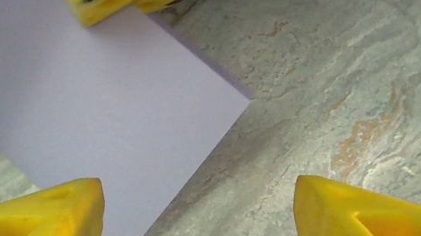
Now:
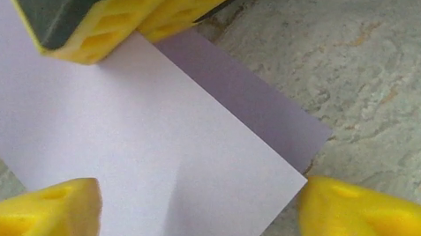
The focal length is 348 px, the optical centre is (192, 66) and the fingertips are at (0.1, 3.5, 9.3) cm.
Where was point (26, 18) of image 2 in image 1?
out of view
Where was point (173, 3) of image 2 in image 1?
out of view
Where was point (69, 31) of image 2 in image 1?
out of view
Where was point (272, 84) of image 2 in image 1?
[214, 59]
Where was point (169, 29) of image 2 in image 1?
[148, 7]
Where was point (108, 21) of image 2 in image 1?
out of view
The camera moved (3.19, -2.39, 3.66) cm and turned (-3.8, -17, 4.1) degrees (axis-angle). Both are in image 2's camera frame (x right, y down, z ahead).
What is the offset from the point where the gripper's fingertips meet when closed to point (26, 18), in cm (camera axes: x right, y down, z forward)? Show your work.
In image 1: out of view, so can't triangulate
Depth ≈ 8.3 cm
Right of the camera = (x - centre x) · depth / focal length = (26 - 192) · 8.3 / 348 = -4.0 cm
Down from the camera = (y - centre y) · depth / focal length = (18 - 66) · 8.3 / 348 = -1.1 cm
Offset = (right, down, depth) - fingertips = (-4.0, -1.1, 8.3) - (0.1, 3.5, 9.3) = (-4.1, -4.6, -1.0) cm
Would closing now pinch that exact spot? no
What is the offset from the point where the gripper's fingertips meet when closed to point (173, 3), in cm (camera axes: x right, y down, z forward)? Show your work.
In image 1: out of view, so can't triangulate
Depth ≈ 8.8 cm
Right of the camera = (x - centre x) · depth / focal length = (173 - 192) · 8.8 / 348 = -0.5 cm
Down from the camera = (y - centre y) · depth / focal length = (3 - 66) · 8.8 / 348 = -1.6 cm
Offset = (right, down, depth) - fingertips = (-0.5, -1.6, 8.8) - (0.1, 3.5, 9.3) = (-0.6, -5.1, -0.5) cm
Would closing now pinch that exact spot? no
